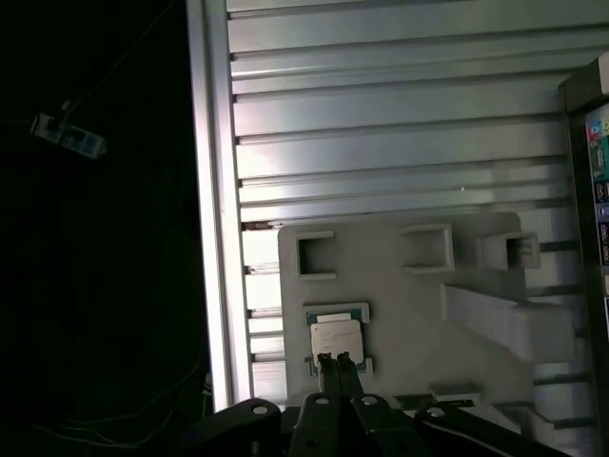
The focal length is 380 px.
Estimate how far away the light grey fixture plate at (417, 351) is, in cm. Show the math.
Real span: about 15.7 cm
Opposite edges: (403, 216), (407, 394)
Span in pixels = sqrt((407 - 403)^2 + (394 - 216)^2) = 178 px
Distance = focal length * real span / span in pixels = 380 * 15.7 / 178 = 33.5 cm
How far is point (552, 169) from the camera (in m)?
0.341
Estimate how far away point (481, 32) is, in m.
0.345
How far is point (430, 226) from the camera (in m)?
0.298
